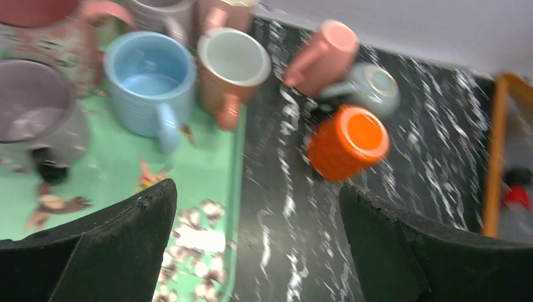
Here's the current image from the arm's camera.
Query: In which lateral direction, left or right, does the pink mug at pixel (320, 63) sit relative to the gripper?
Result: Looks like right.
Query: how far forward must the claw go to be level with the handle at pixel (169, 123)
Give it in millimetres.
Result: 127 mm forward.
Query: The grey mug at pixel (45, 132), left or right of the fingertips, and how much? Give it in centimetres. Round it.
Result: From here, 19 cm to the left.
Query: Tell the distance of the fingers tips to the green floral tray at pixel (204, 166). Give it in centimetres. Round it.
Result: The green floral tray at pixel (204, 166) is 22 cm away.
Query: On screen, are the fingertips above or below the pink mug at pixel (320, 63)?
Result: In the picture, the fingertips are below the pink mug at pixel (320, 63).
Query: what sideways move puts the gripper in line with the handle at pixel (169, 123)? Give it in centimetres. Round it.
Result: 10 cm to the left.
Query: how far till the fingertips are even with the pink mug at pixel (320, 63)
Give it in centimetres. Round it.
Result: Close to 28 cm.
